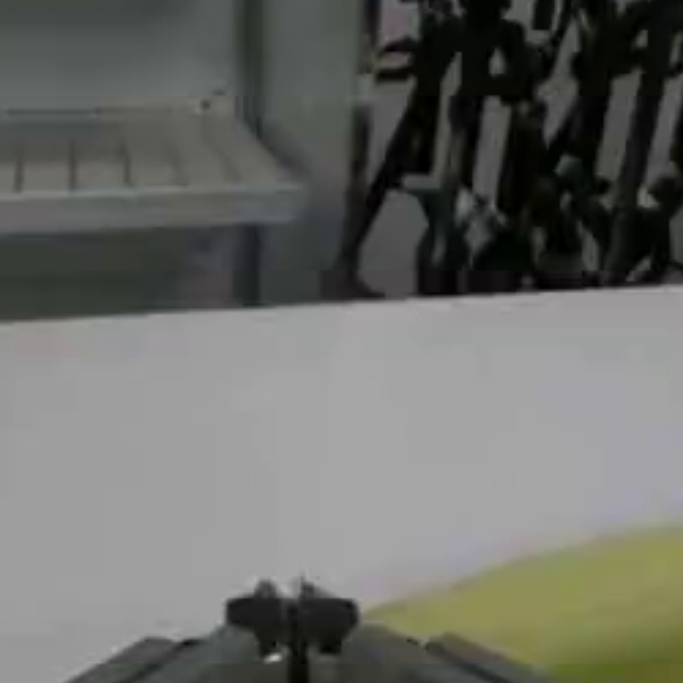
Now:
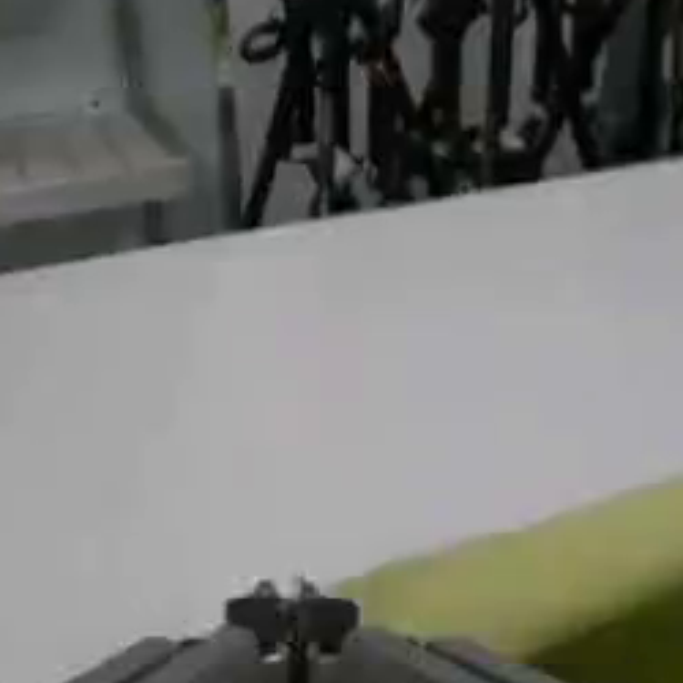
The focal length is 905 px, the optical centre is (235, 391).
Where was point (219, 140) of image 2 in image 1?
[349, 169]
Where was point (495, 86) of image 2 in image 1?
[637, 140]
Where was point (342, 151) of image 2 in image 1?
[466, 190]
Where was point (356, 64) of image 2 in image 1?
[497, 102]
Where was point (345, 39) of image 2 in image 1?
[486, 73]
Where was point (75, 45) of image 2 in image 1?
[194, 40]
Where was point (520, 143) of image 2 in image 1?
[653, 202]
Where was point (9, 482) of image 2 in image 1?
[114, 625]
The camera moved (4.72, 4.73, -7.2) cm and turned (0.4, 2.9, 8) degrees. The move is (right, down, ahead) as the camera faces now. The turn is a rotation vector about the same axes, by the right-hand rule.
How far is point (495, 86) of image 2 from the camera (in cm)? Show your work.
Match in image 1: (637, 140)
Lens distortion: small
Corrected for the turn = (637, 140) rotated by (-0.4, -2.9, -8) degrees = (546, 103)
Disparity in x = 546 - 495 = 51 px
Pixels from centre = 546 - 235 = 311 px
Depth = (focal length * move right - pixels from centre * move ahead) / disparity = (905 * 4.72 - 311 * (-7.2)) / 51 = (4271.6 - (-2239.2)) / 51 = 6510.8 / 51 = 127.7 cm
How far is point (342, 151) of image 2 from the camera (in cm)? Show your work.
Match in image 1: (466, 190)
Lens distortion: small
Corrected for the turn = (466, 190) rotated by (-0.4, -2.9, -8) degrees = (388, 172)
Disparity in x = 388 - 342 = 46 px
Pixels from centre = 388 - 235 = 153 px
Depth = (focal length * move right - pixels from centre * move ahead) / disparity = (905 * 4.72 - 153 * (-7.2)) / 46 = (4271.6 - (-1101.6)) / 46 = 5373.2 / 46 = 116.8 cm
